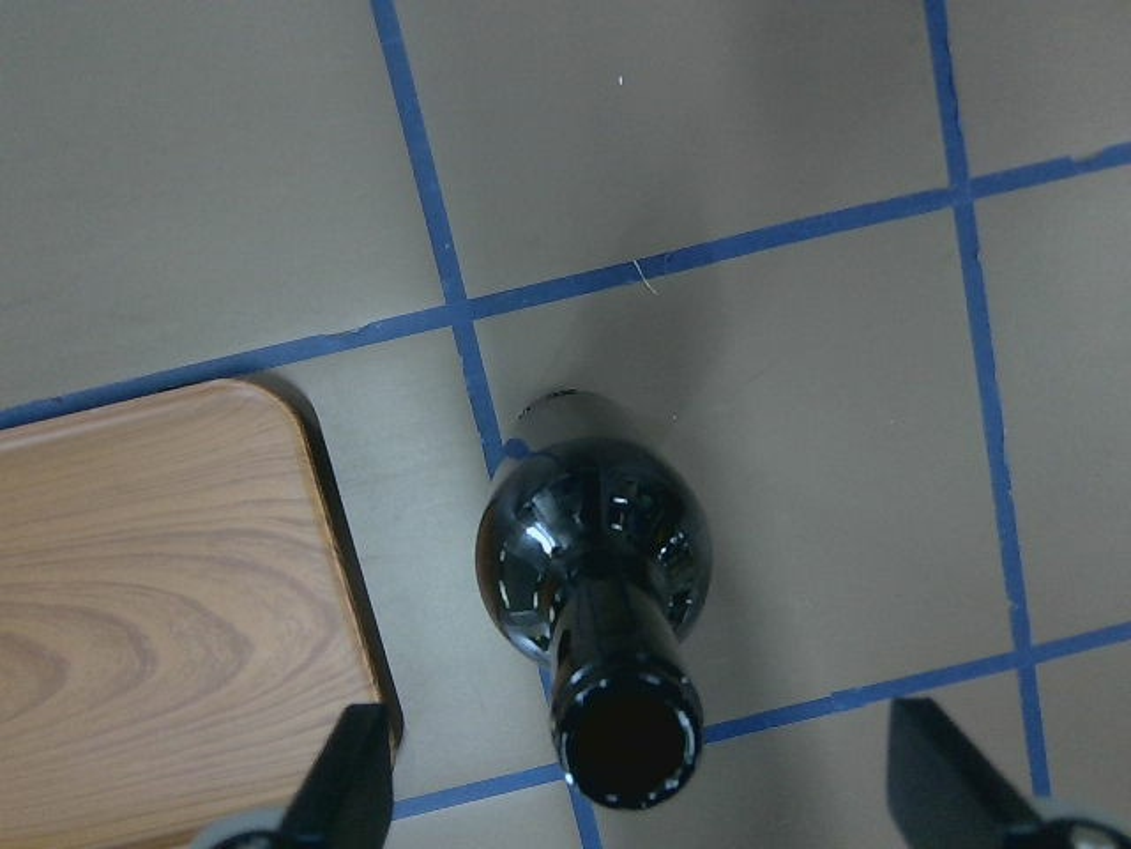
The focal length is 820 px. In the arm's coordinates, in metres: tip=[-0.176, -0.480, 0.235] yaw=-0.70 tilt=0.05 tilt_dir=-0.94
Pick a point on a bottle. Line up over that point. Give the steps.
Bottle: pixel (591, 547)
Going straight down, the gripper lands at: (634, 721)
Offset right in the image ≈ -0.004 m
Offset up in the image ≈ 0.017 m
Image right, in the arm's axes = (cos(yaw), sin(yaw)) = (cos(-0.70), sin(-0.70)) = (0.765, -0.644)
Image up, in the arm's axes = (-sin(yaw), cos(yaw)) = (0.644, 0.765)
Move = offset right × image right + offset up × image up = -0.004 × (0.765, -0.644) + 0.017 × (0.644, 0.765) = (0.008, 0.016) m
New position = tip + move = (-0.176, -0.480) + (0.008, 0.016) = (-0.168, -0.464) m
Length of the move = √(0.008² + 0.016²) = 0.018 m
Lined up to begin with (within 0.02 m)? 0.018 < 0.02, so yes
